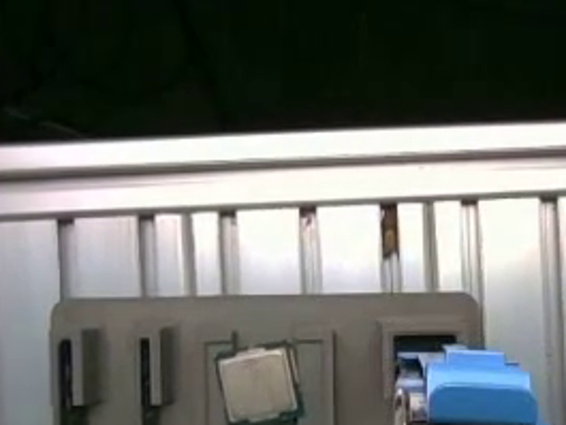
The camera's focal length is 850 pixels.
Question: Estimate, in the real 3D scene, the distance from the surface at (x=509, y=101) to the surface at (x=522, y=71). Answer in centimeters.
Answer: 4.8cm

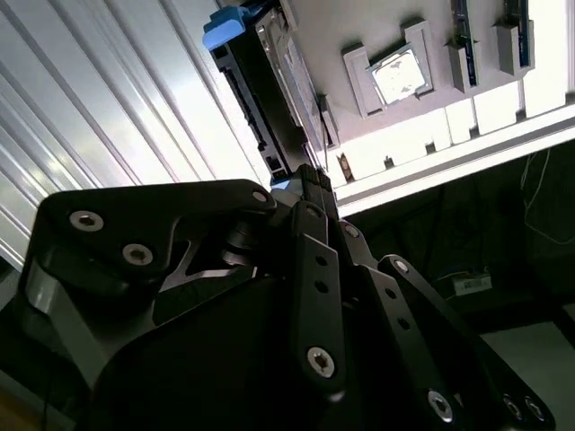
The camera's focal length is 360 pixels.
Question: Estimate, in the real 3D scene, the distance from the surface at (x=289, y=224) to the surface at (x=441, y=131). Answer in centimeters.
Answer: 26.3cm

